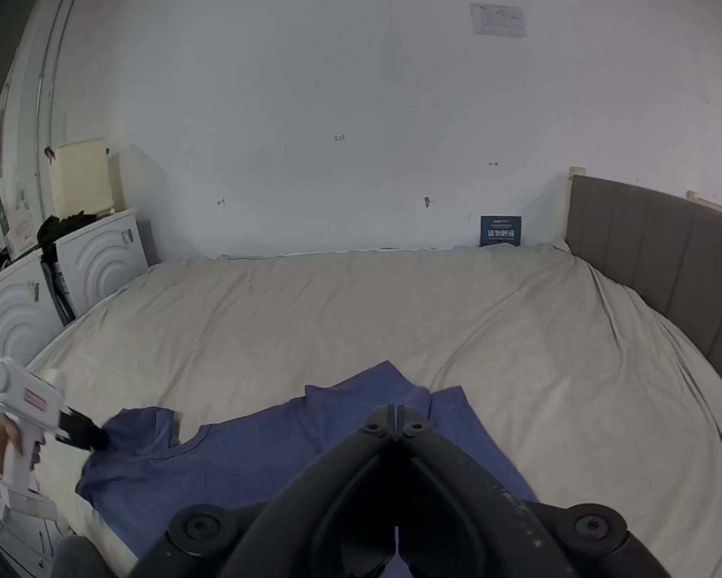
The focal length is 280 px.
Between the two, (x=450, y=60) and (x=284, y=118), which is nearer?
(x=450, y=60)

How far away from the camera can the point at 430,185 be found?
1.05 meters

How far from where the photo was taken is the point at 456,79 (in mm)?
848

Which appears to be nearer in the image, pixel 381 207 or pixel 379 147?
pixel 379 147

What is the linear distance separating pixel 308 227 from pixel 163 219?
0.96 m

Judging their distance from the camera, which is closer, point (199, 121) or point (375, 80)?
point (375, 80)

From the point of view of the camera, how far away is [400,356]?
1.637ft

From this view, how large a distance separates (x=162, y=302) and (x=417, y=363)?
871 millimetres

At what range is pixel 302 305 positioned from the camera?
726 mm

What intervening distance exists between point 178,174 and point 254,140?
20.65 inches

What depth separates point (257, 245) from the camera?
1319mm

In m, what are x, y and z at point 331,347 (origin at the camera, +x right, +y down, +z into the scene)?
(-0.060, 0.115, 0.550)

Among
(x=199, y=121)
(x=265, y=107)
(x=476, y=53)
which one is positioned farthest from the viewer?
(x=199, y=121)

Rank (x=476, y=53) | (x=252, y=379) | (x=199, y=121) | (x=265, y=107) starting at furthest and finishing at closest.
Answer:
(x=199, y=121) > (x=265, y=107) > (x=476, y=53) > (x=252, y=379)

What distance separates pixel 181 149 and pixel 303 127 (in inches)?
28.43

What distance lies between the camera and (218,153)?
1163mm

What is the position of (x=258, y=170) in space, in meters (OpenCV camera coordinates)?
(-0.473, -0.526, 1.163)

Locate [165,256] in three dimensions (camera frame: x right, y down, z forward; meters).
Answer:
(-1.219, -0.194, 1.493)

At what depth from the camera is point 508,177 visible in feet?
3.17

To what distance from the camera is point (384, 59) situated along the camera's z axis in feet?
2.85

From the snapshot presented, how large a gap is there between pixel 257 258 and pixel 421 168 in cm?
80.8

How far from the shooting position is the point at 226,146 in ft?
3.75

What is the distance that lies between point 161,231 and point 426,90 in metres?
1.59
